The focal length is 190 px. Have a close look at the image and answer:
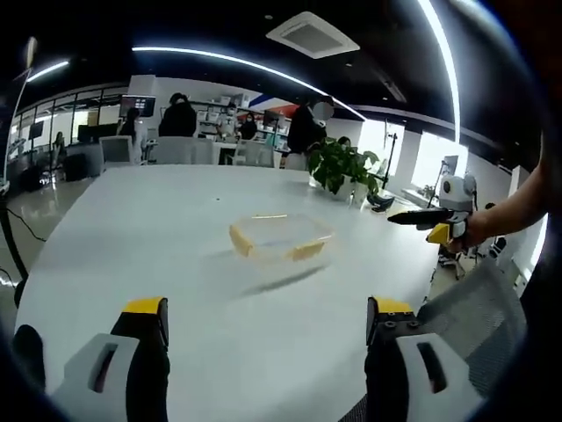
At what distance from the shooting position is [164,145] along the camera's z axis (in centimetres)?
122.6

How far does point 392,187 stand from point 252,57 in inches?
212.86

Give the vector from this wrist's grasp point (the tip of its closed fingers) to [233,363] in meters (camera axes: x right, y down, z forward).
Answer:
(-0.043, 0.110, 0.023)

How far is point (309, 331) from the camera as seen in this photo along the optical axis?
0.21m

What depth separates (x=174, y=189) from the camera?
1.942 feet

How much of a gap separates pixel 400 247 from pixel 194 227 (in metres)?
0.60

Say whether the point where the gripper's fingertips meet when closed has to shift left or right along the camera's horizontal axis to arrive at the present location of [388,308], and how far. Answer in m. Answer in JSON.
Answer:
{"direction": "right", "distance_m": 0.068}

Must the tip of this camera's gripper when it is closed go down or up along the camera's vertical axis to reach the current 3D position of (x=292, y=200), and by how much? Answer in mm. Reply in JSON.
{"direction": "up", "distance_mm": 97}

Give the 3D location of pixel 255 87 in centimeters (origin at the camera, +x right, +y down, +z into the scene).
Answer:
(-65.8, -396.7, 488.7)

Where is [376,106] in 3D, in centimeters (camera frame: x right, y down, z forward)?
(301.1, -318.8, 431.1)

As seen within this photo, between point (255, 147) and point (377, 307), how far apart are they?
8.986 feet

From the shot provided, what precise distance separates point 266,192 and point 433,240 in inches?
24.44

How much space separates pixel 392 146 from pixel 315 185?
5.721ft

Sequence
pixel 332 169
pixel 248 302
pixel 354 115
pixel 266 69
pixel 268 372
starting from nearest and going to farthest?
pixel 268 372 → pixel 248 302 → pixel 332 169 → pixel 266 69 → pixel 354 115

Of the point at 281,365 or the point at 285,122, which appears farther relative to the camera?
the point at 285,122

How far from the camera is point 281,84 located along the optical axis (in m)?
4.77

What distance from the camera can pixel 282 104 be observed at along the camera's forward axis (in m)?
5.56

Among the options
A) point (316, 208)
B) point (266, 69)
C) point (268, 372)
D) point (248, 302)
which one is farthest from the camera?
point (266, 69)

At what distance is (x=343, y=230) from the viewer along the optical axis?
53.3 centimetres

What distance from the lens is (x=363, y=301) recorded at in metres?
0.27

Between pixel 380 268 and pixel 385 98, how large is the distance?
19.165ft

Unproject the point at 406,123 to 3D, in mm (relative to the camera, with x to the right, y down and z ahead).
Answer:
(4169, -2868, 4349)

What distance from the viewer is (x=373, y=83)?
135.71 inches

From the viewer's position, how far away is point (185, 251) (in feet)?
1.01

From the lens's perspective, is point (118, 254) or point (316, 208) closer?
point (118, 254)

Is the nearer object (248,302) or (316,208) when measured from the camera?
(248,302)

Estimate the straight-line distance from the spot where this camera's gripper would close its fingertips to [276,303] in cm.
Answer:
14.5
